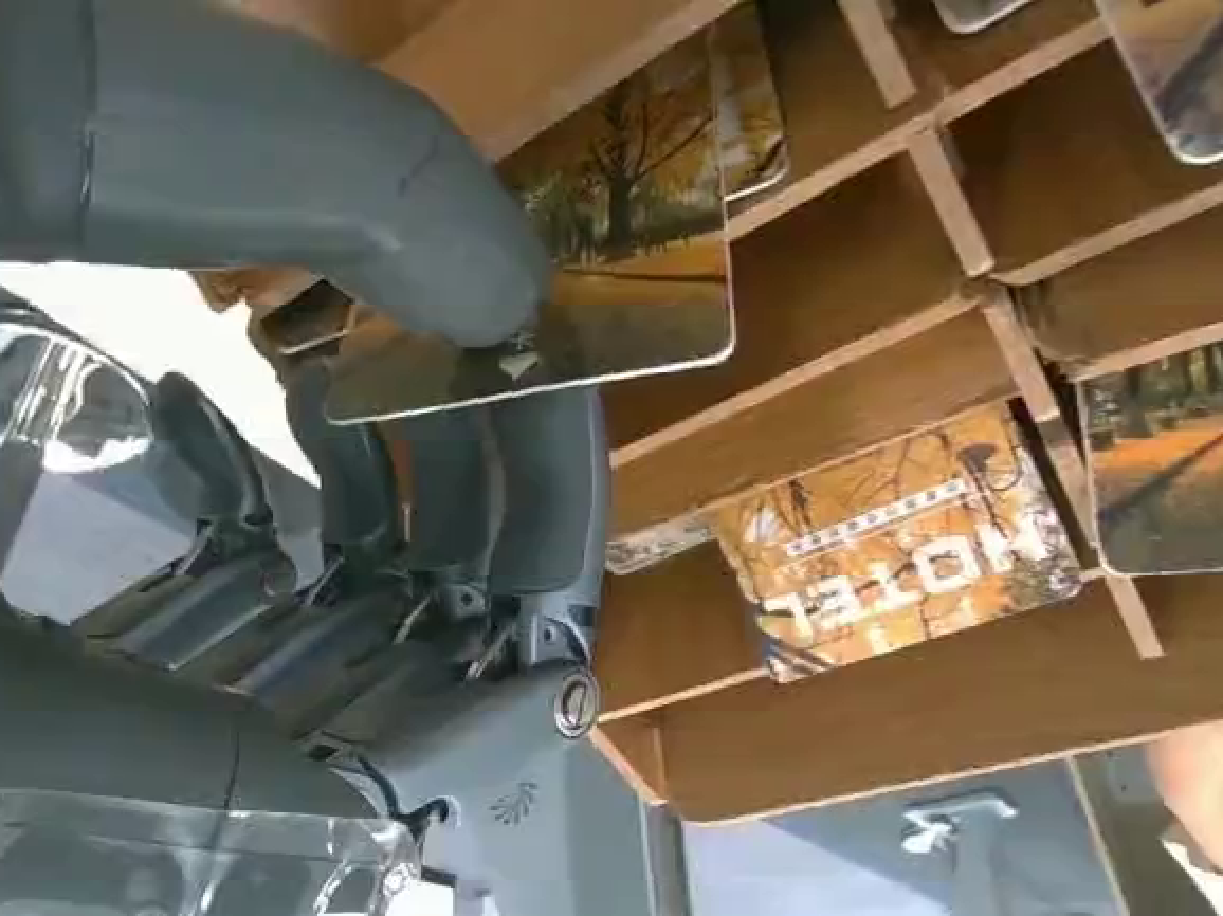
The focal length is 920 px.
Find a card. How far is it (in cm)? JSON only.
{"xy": [906, 544], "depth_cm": 15.5}
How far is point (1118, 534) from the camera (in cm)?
13.3
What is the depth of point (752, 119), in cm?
12.7
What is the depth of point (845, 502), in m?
0.161
